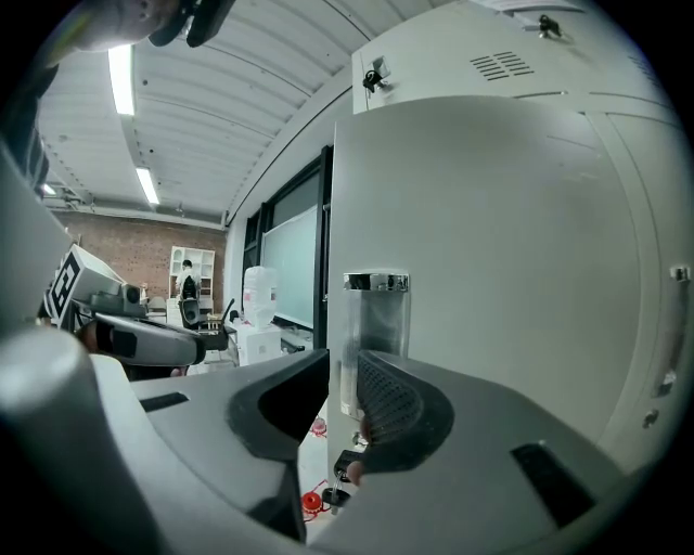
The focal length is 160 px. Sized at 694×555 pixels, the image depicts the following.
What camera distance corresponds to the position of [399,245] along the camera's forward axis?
113 millimetres

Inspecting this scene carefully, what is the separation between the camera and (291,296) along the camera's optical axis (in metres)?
1.850

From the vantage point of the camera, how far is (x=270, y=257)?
2.384 meters

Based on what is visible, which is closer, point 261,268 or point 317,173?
point 261,268

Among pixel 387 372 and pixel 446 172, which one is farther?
pixel 446 172

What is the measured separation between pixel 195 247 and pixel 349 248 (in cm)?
459.1

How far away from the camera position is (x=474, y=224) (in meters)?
0.097

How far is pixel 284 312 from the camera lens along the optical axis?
1936 mm

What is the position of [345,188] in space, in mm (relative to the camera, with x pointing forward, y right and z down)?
(127, 1, -69)

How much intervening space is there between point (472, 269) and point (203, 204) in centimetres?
453.0

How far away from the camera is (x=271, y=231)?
2477 millimetres

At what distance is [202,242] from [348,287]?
4597 mm

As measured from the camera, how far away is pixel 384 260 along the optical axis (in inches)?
4.51

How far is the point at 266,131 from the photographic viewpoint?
145.5 centimetres

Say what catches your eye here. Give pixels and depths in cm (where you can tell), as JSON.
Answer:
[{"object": "chrome handle", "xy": [375, 285], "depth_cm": 10.9}, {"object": "locker door", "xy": [489, 271]}]

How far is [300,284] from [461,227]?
5.619 feet

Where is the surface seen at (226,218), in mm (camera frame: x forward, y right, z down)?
(3399, -2901, -1314)

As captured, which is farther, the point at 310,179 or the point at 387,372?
the point at 310,179
